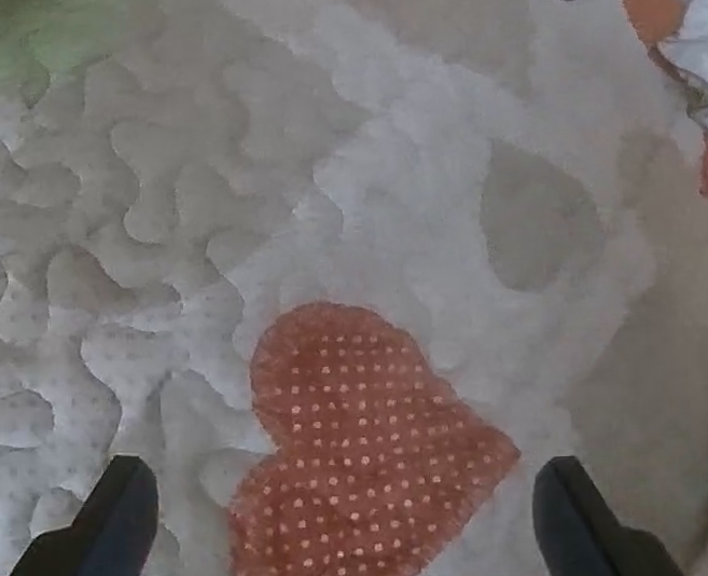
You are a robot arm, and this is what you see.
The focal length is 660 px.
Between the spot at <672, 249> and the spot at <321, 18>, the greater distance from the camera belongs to the spot at <672, 249>.
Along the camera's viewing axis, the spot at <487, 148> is 256 millimeters out.
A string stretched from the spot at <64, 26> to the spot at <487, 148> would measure 164 millimeters.
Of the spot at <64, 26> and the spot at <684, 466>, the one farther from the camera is the spot at <684, 466>.
